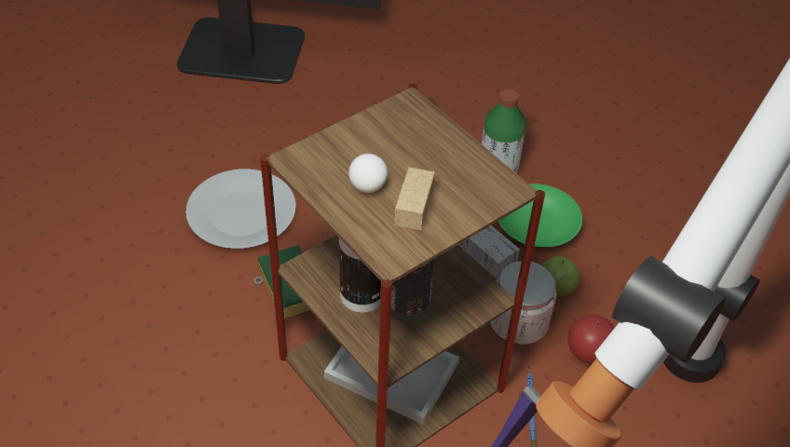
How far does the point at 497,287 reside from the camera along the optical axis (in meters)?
1.258

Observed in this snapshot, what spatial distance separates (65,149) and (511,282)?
819 mm

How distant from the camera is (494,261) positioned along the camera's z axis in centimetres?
150.9

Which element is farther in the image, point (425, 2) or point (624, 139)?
point (425, 2)

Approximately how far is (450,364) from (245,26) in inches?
30.84

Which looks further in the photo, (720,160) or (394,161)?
(720,160)

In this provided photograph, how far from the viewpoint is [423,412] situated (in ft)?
4.390

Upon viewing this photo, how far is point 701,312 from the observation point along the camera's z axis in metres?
0.810

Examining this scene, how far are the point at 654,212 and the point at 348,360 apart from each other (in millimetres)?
589

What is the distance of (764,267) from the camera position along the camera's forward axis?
5.124 feet

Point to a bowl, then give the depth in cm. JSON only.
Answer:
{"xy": [552, 222], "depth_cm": 160.9}

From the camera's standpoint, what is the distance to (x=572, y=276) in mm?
1473

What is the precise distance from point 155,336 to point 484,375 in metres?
0.483

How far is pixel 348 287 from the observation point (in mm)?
1195

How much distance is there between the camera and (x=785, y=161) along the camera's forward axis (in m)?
0.898

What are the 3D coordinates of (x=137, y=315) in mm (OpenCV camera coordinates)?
(-383, 137, 1461)

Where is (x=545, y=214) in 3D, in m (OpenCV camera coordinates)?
(0.248, -0.015, 1.619)

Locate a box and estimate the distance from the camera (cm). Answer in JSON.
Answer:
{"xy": [415, 198], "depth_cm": 104.7}

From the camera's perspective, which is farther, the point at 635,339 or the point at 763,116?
the point at 763,116
